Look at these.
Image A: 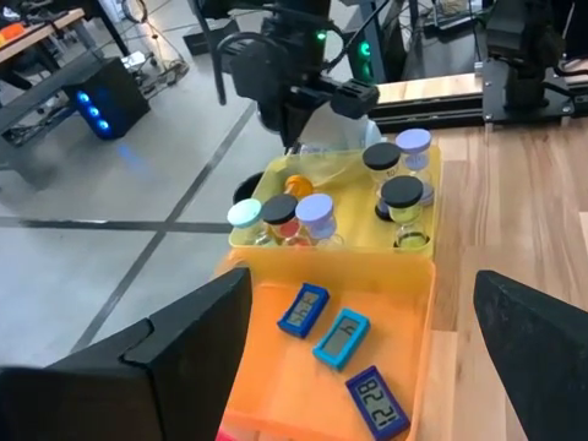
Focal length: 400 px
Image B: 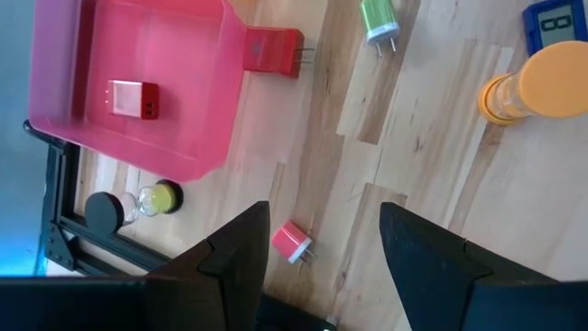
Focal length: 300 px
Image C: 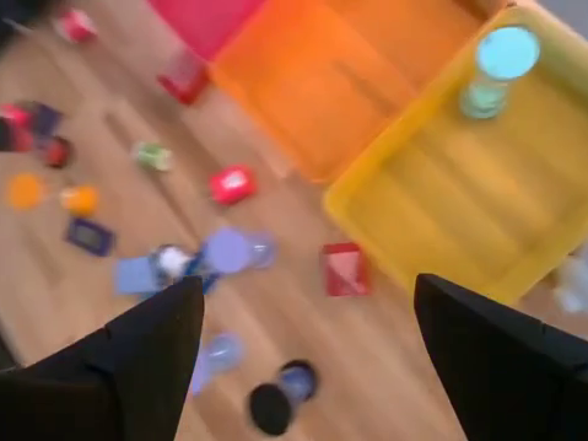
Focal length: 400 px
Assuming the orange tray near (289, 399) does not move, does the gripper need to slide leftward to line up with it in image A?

yes

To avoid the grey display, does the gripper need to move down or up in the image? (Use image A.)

up

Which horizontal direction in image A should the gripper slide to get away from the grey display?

right

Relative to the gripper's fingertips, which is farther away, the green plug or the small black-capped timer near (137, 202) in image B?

the small black-capped timer

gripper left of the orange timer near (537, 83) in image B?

yes

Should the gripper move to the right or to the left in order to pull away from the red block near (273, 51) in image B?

right

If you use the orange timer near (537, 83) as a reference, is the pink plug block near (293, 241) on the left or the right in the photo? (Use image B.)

left

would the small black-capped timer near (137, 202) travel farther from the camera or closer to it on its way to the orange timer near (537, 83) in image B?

closer

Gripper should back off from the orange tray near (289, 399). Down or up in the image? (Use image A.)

up

